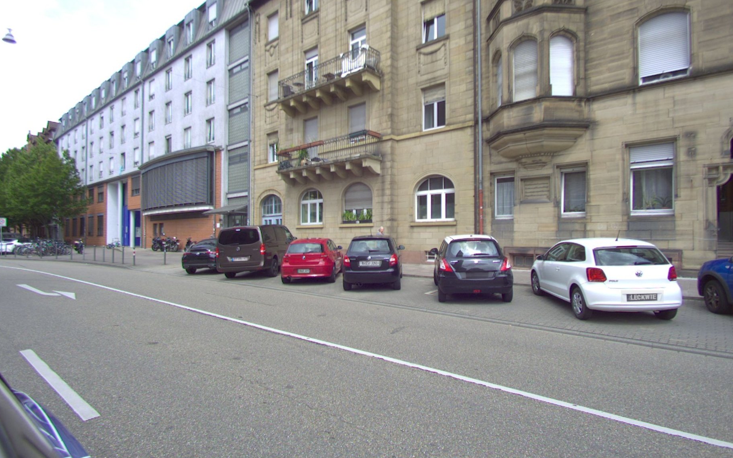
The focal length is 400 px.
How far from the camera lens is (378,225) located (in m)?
17.7

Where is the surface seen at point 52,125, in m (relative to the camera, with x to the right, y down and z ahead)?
(-49.38, -15.77, 62.74)

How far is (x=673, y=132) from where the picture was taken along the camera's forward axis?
36.6ft

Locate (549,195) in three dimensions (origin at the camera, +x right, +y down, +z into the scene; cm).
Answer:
(617, -111, 1346)

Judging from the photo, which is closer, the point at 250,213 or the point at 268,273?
the point at 268,273

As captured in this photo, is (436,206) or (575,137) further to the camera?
(436,206)

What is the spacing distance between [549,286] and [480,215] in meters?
5.95

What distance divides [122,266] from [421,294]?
1859 cm

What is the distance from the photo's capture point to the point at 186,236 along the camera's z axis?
31.0 meters

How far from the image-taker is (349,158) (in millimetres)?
17775

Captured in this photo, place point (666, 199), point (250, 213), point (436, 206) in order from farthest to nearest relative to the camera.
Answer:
point (250, 213), point (436, 206), point (666, 199)

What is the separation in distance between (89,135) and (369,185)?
154ft

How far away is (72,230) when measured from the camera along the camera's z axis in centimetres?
5349

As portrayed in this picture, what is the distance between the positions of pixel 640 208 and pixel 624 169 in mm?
1265

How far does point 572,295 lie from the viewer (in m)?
7.84

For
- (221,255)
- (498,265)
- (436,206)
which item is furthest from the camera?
(436,206)

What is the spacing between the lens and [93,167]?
47760mm

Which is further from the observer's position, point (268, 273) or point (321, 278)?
point (268, 273)

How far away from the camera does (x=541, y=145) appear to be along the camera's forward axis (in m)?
12.8

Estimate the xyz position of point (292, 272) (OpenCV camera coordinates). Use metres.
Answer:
(-2.28, 1.29, 12.28)

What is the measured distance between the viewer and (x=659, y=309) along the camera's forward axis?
22.2ft

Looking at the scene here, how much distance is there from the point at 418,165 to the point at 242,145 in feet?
47.3

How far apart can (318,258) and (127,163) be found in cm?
3637
